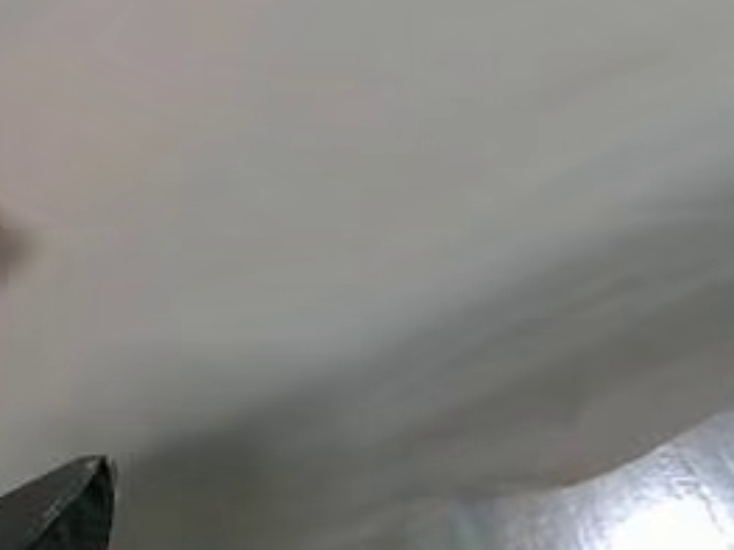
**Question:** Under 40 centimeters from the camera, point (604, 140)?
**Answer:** yes

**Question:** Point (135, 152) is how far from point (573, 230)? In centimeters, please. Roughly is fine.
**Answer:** Measured in 3D, the distance from point (573, 230) to point (135, 152) is 11 centimeters.

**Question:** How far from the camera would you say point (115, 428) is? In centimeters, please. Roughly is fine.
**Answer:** Point (115, 428) has a depth from the camera of 28 centimeters.

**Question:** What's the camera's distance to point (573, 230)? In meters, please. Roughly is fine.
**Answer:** Seen from the camera, point (573, 230) lies at a depth of 0.29 meters.

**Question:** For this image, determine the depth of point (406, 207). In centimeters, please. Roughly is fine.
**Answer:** Along the camera's viewing axis, point (406, 207) is 28 centimeters out.

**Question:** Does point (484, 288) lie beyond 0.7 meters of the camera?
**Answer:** no

